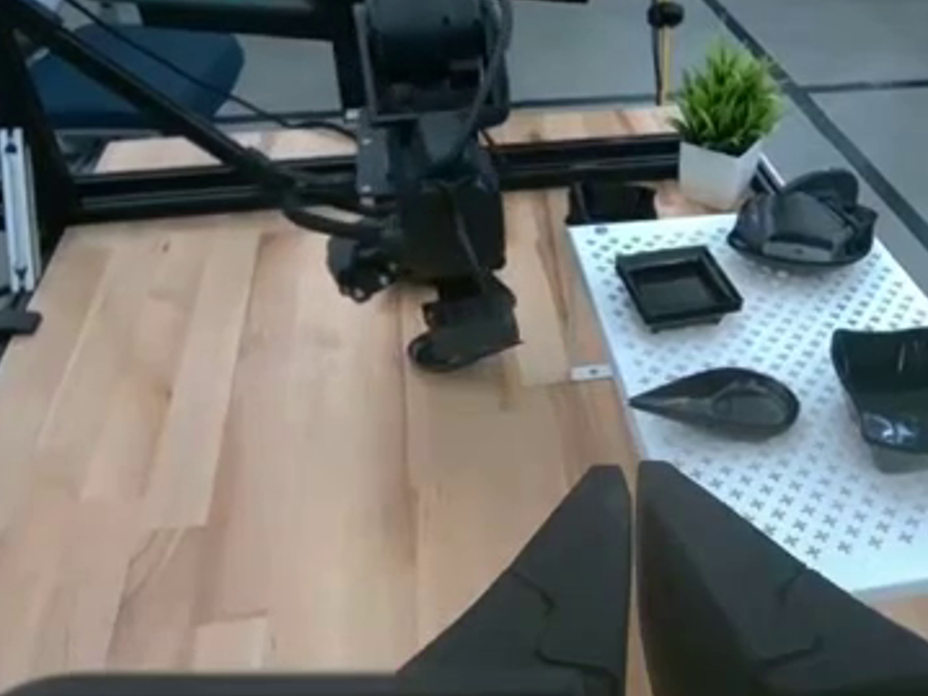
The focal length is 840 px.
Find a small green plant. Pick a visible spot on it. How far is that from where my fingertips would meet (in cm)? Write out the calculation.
Where the fingertips would meet: at (636, 496), depth ≈ 10.9 cm
Small green plant: at (730, 104), depth ≈ 81.1 cm
Forward = object depth - fingertip depth = 81.1 - 10.9 = 70.2 cm
Right of the fingertips ≈ 16.0 cm
Down from the fingertips ≈ -26.0 cm
Straight-line distance = √(forward² + right² + down²) = √(70.2² + 16.0² + (-26.0)²) = 76.6 cm
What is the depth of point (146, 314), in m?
0.739
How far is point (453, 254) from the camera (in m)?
0.517
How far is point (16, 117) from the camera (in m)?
0.759
